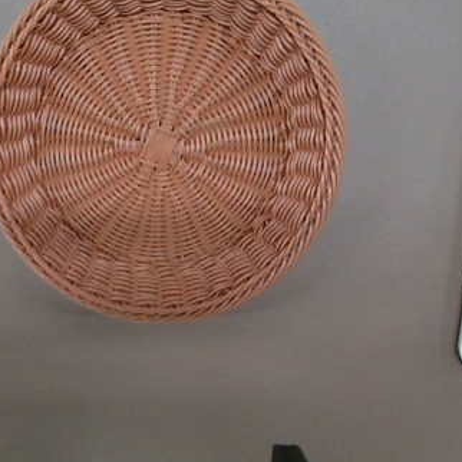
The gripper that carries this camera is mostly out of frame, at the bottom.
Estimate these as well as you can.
required lateral move for the basket near [162, 152] ... right
tool tip to the basket near [162, 152] along axis (centimetres) ... 34.4
the basket near [162, 152] offset above or below gripper aim (wrist camera) (centimetres) ... up: 10.3
